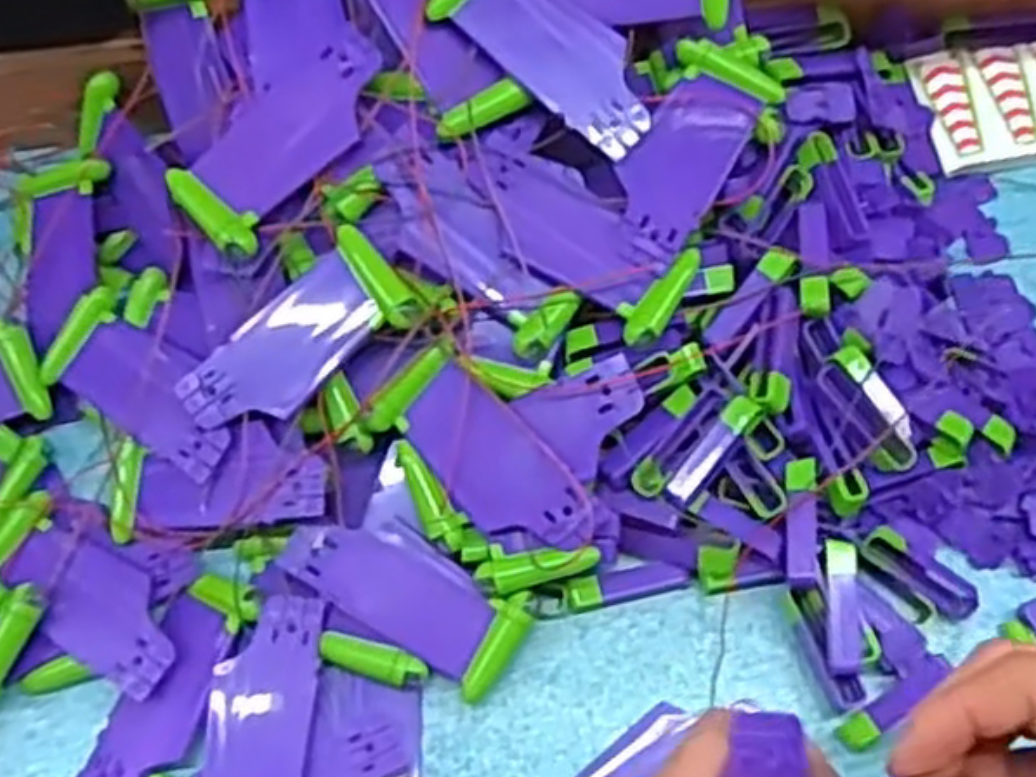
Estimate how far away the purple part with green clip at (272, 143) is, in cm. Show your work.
Opposite edges: (374, 49), (197, 228)
Physical span ~ 9.1 cm
Span in pixels = sqrt((374 - 197)**2 + (228 - 49)**2) = 252 px
Focal length ~ 1150 px
Distance = focal length * physical span / span in pixels = 1150 * 9.1 / 252 = 41.5 cm
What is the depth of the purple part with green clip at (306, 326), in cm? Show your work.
Opposite edges: (204, 425), (386, 260)
Physical span ~ 8.8 cm
Span in pixels = sqrt((386 - 204)**2 + (425 - 260)**2) = 246 px
Distance = focal length * physical span / span in pixels = 1150 * 8.8 / 246 = 41.1 cm
